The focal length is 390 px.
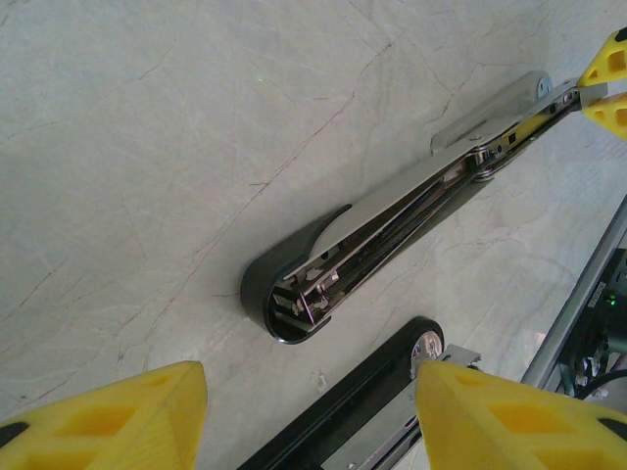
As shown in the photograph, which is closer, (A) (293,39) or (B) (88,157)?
(B) (88,157)

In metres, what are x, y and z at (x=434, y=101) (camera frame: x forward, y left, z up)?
(0.208, -0.069, 0.073)

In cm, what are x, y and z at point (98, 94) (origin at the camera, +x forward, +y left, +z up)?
(10.9, 6.0, 4.0)

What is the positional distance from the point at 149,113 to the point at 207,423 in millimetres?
109

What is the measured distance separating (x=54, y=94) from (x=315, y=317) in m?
0.100

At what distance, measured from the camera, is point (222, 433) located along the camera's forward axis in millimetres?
144

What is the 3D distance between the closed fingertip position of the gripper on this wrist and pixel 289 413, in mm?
81

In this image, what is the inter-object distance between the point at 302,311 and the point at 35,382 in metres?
0.078

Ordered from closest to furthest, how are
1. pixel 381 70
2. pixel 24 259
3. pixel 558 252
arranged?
pixel 24 259 < pixel 381 70 < pixel 558 252

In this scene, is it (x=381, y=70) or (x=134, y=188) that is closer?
(x=134, y=188)

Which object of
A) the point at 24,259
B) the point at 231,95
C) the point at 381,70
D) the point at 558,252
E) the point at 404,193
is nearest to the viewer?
the point at 24,259

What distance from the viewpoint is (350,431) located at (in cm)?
16.7

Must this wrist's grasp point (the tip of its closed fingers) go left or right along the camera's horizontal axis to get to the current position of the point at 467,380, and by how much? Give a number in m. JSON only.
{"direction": "right", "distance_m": 0.032}

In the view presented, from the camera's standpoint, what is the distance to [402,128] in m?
0.193

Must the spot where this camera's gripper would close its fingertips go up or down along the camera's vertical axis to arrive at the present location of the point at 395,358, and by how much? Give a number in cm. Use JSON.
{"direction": "down", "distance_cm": 2.7}

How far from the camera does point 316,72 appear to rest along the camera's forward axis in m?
0.156

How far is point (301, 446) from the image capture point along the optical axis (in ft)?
0.517

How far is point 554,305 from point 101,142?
384 millimetres

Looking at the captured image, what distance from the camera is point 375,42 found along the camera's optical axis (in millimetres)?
176

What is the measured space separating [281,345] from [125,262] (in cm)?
7.1

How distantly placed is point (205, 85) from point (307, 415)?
13.8 centimetres

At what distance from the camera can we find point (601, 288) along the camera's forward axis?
41.1 cm

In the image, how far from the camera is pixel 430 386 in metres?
0.083

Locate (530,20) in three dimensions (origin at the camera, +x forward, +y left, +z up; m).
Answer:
(0.271, -0.158, 0.154)

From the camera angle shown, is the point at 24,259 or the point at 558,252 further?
the point at 558,252

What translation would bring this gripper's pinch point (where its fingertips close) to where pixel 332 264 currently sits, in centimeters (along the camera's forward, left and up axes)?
(4.2, -0.8, 2.5)

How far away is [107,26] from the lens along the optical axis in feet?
0.356
